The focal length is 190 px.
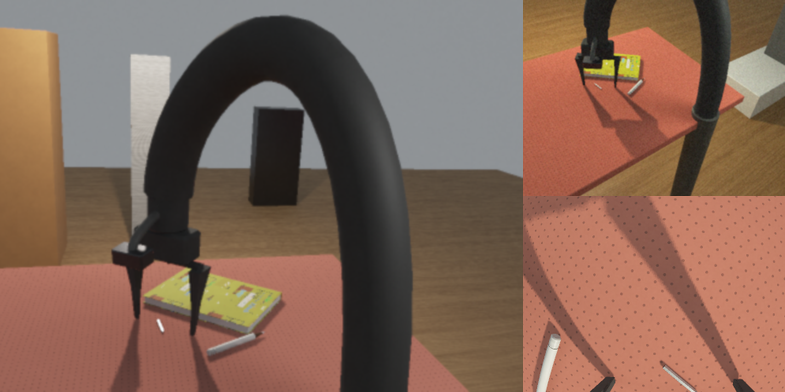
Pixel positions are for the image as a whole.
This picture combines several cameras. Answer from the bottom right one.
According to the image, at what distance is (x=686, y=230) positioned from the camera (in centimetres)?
13.6

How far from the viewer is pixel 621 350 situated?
145 mm

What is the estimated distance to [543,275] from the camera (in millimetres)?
152

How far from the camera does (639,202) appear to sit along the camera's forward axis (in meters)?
0.139

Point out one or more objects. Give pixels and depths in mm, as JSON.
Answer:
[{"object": "pen", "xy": [547, 368], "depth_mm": 145}]

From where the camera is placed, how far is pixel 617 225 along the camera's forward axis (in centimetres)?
14.2

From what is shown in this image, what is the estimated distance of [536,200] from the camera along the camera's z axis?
151 millimetres

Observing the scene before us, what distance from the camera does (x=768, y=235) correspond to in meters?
0.128
